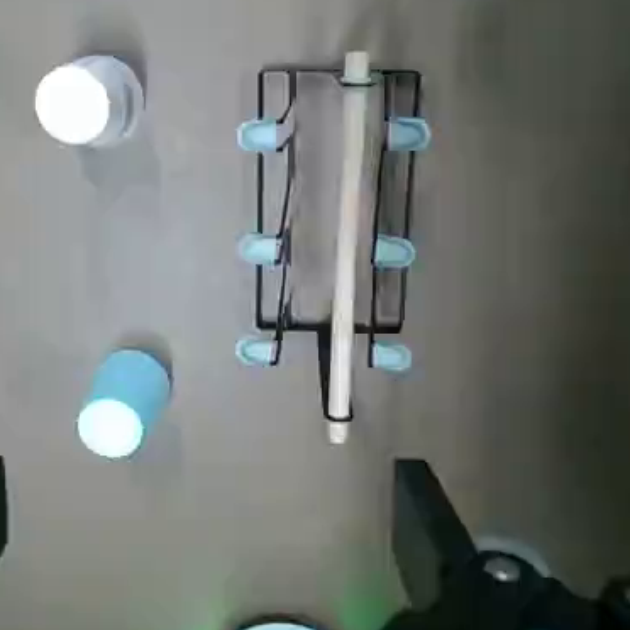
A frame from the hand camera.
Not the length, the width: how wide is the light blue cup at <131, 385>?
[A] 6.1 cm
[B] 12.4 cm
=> A
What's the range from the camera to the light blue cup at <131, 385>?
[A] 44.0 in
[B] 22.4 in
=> B
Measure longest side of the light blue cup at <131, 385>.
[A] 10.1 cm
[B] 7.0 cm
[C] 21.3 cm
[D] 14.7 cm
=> A
